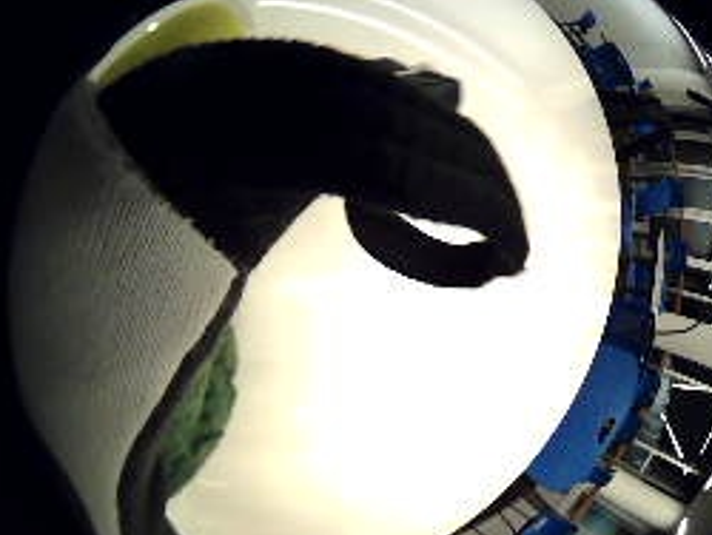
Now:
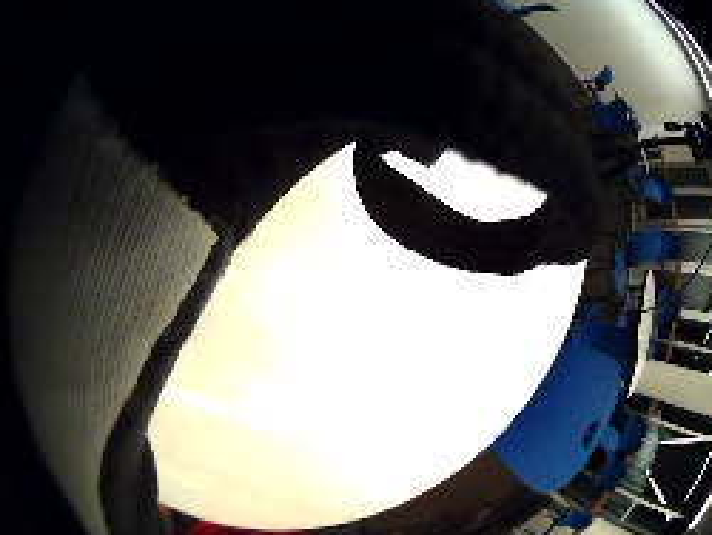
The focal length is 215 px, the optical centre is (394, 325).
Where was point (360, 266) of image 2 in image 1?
[304, 477]
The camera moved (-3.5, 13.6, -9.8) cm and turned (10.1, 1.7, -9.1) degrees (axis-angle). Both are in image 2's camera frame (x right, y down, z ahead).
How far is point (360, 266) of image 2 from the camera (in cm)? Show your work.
In image 1: (304, 477)
Lens distortion: too large to triangulate
Depth ≈ 17.4 cm
